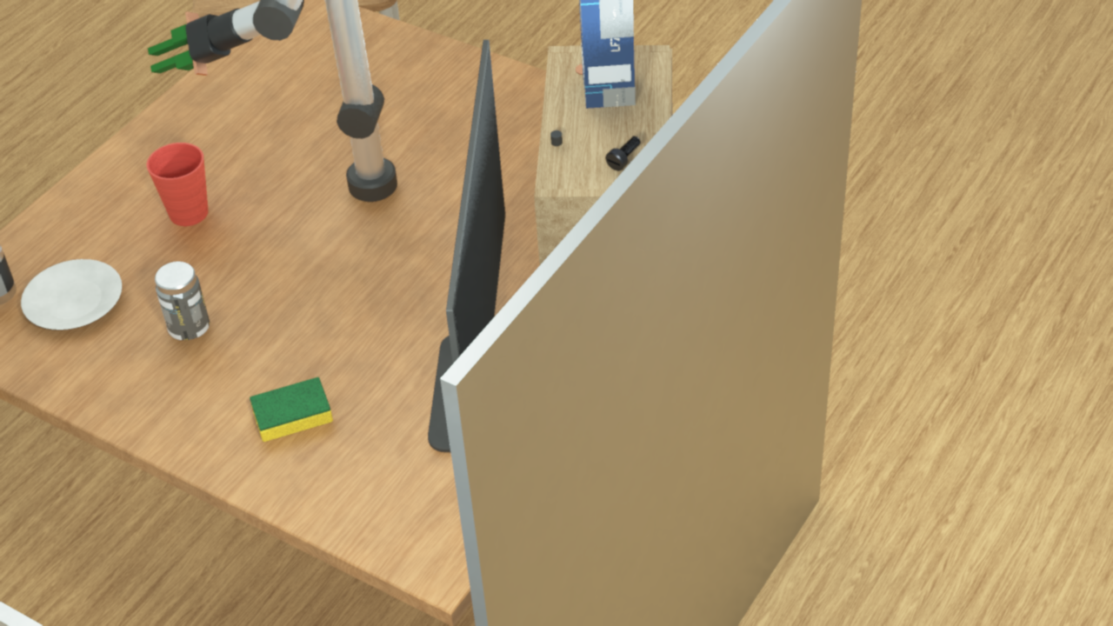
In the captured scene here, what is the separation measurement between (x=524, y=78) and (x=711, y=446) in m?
0.727

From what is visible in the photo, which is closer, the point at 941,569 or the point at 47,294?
the point at 47,294

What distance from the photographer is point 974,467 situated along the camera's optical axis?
134.51 inches

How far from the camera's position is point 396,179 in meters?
2.810

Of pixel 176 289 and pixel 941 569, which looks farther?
pixel 941 569

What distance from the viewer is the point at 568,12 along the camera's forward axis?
4.524 metres

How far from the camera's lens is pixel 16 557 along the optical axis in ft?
11.087

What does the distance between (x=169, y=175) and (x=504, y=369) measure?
3.339 feet

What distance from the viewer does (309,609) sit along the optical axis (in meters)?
3.260

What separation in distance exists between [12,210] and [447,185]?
1.668 metres

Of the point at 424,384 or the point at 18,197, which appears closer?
the point at 424,384

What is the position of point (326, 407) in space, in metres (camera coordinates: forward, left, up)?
(2.454, 0.316, -0.130)

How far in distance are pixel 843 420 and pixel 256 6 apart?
1.524 meters

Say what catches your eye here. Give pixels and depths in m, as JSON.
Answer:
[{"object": "jar", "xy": [182, 301], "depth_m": 2.538}, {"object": "sponge", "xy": [290, 409], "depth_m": 2.455}]

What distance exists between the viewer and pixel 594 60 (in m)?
2.495

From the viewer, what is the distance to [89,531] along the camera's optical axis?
341.5 cm

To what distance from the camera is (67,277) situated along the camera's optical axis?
2.697 meters

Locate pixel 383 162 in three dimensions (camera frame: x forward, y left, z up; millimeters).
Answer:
(2789, 270, 236)
